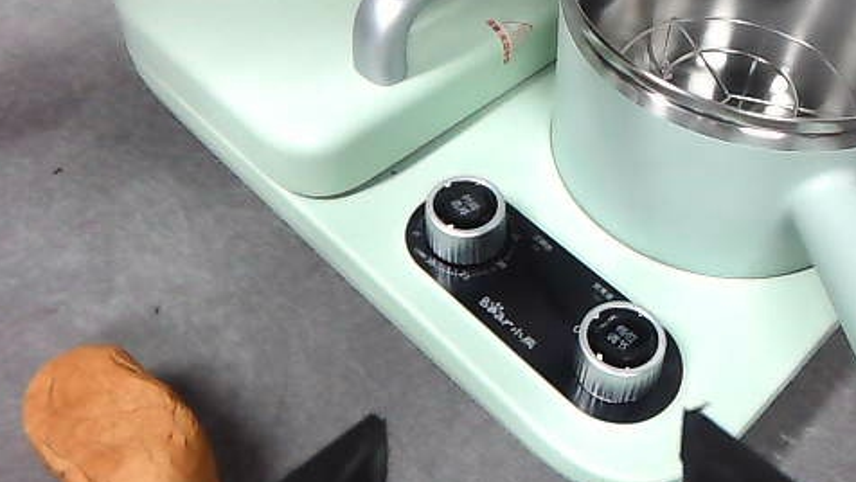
To put the lumpy orange-brown potato where the pot at 759,67 is, should it go right or left in the photo?
=> right
On the screen, to get to the pot at 759,67, which vertical direction does the lumpy orange-brown potato need to take?
=> up
